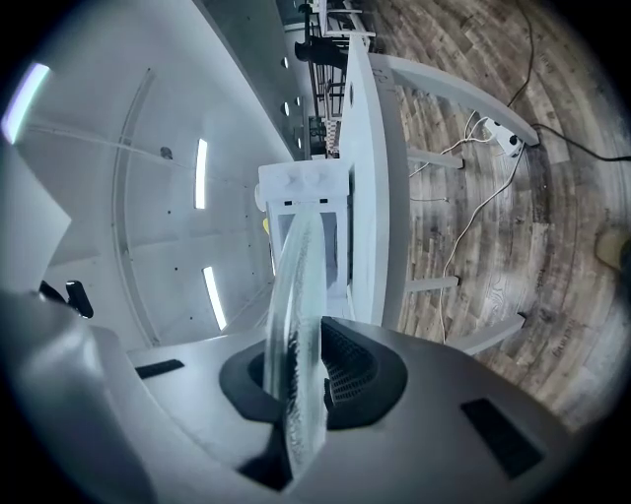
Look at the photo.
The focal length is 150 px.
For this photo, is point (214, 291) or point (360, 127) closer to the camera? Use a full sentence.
Point (214, 291) and point (360, 127) differ in depth, and the closer of them is point (360, 127).

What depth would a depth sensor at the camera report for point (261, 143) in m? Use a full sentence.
From where the picture was taken, point (261, 143) is about 3.62 metres away.

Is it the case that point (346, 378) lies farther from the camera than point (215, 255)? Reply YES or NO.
NO

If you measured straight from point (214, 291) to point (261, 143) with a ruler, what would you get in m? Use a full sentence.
Point (214, 291) and point (261, 143) are 4.03 metres apart.

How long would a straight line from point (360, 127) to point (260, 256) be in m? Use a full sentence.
From point (360, 127) to point (260, 256) it is 5.58 metres.

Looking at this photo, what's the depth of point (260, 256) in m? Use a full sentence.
Seen from the camera, point (260, 256) lies at a depth of 5.34 metres.

